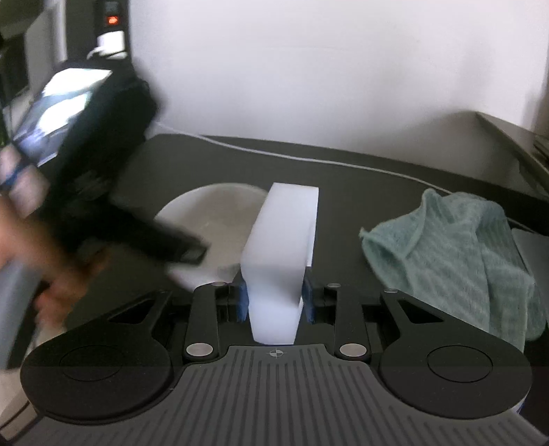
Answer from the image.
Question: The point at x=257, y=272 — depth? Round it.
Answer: around 0.11 metres

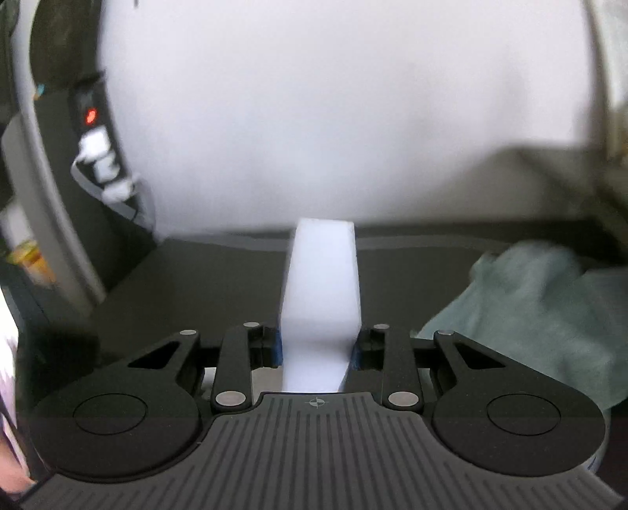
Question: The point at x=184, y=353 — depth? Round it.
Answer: around 0.08 metres

